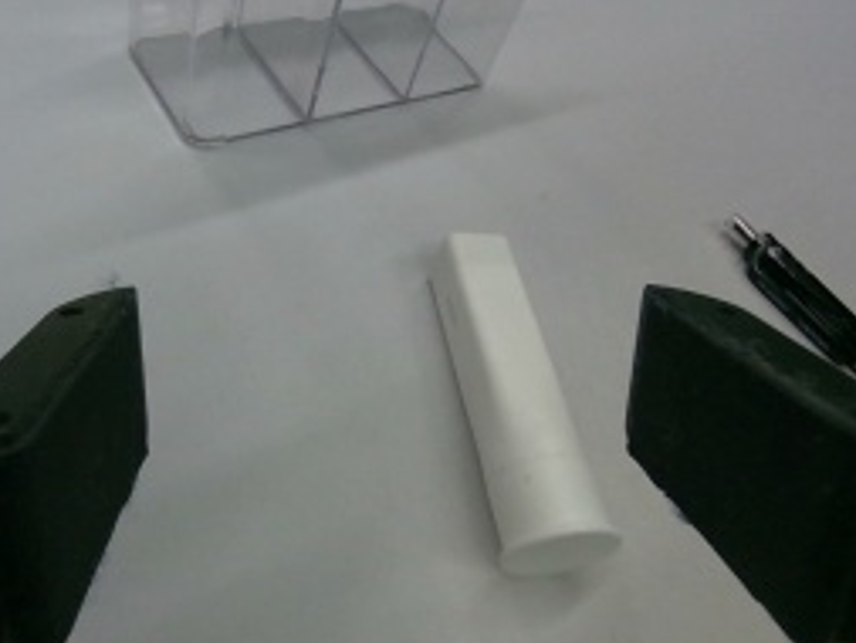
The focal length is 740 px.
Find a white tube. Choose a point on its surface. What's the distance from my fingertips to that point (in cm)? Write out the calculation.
Where the fingertips would meet: at (393, 330), depth ≈ 11.4 cm
White tube: at (519, 401), depth ≈ 17.3 cm
Forward = object depth − fingertip depth = 17.3 − 11.4 = 5.9 cm
Right of the fingertips ≈ 3.5 cm
Down from the fingertips ≈ 2.1 cm
Straight-line distance = √(forward² + right² + down²) = √(5.9² + 3.5² + 2.1²) = 7.2 cm
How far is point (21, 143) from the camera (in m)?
0.219
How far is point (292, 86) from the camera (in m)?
0.234
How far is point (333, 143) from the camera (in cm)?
25.0
